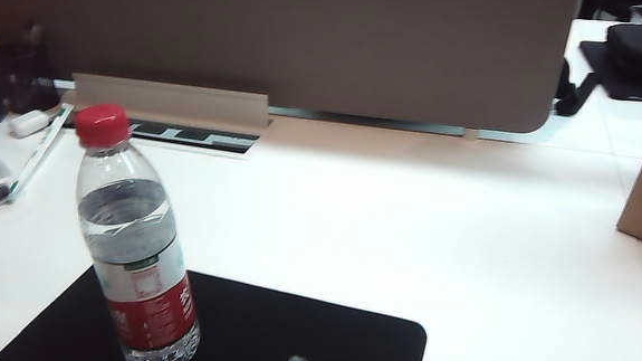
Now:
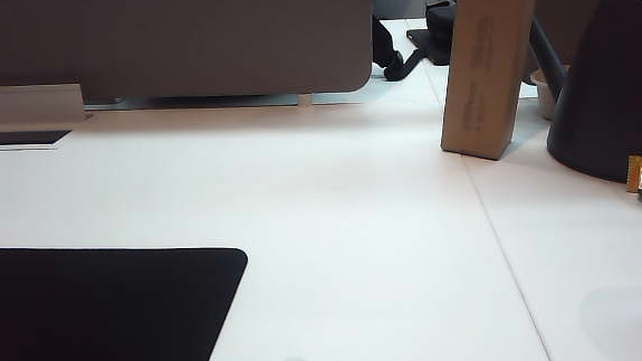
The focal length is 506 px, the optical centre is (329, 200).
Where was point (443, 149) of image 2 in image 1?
[619, 229]
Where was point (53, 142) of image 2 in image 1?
[244, 151]
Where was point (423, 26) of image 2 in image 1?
[600, 37]
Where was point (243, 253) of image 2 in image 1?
[423, 329]
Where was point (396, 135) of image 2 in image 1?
[567, 198]
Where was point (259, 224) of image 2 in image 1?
[434, 293]
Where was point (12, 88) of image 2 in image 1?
[211, 91]
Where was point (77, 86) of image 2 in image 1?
[265, 97]
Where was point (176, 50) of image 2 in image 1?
[359, 75]
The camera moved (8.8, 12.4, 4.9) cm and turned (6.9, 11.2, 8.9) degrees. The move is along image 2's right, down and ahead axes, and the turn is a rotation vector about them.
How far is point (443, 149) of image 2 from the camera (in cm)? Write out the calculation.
In image 1: (619, 229)
Lens distortion: small
Corrected for the turn = (619, 229) rotated by (-6.9, -11.2, -8.9) degrees = (507, 251)
Disparity in y = 251 − 149 = 102 px
Pixels from centre = 251 − 200 = 51 px
Depth = (focal length × move down − pixels from centre × move ahead) / disparity = (506 × 12.4 − 51 × 4.9) / 102 = (6274.4 − 249.9) / 102 = 6024.5 / 102 = 59.1 cm
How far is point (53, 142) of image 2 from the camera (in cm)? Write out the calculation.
In image 1: (244, 151)
Lens distortion: small
Corrected for the turn = (244, 151) rotated by (-6.9, -11.2, -8.9) degrees = (136, 233)
Disparity in y = 233 − 142 = 91 px
Pixels from centre = 233 − 200 = 33 px
Depth = (focal length × move down − pixels from centre × move ahead) / disparity = (506 × 12.4 − 33 × 4.9) / 91 = (6274.4 − 161.7) / 91 = 6112.7 / 91 = 67.2 cm
